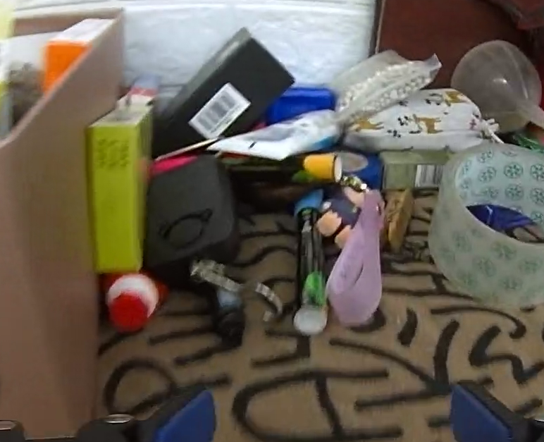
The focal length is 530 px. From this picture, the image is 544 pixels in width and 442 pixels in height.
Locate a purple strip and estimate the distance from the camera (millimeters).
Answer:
(355,268), 256 millimeters

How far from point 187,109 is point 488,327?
23.2cm

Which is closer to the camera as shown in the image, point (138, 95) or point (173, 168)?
point (173, 168)

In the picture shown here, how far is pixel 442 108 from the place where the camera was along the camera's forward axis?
1.297ft

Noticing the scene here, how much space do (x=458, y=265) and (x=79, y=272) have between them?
0.190m

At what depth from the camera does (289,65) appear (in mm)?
446

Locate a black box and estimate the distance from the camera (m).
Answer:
(230, 87), 0.344 m

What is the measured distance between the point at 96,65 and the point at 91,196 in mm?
63

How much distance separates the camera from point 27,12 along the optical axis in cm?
37.8

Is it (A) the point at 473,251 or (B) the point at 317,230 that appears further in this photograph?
(B) the point at 317,230

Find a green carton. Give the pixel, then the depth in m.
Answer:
(118, 189), 0.224 m

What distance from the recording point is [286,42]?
436mm

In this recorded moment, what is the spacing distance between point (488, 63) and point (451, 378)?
323 mm

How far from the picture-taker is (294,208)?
1.090ft

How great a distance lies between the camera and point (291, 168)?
0.310m

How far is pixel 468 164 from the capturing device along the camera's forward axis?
11.63 inches

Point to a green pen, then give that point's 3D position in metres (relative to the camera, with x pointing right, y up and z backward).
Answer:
(311, 273), at (0.019, -0.026, -0.255)

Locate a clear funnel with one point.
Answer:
[501,77]

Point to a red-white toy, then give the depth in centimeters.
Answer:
(132, 298), 22.6 centimeters

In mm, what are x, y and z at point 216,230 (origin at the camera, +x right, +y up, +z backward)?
(-26, -5, -252)

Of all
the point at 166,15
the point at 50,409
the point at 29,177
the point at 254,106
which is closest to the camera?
the point at 29,177

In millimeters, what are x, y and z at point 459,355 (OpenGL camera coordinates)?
(87, -62, -229)

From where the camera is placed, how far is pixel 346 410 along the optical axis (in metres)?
0.199
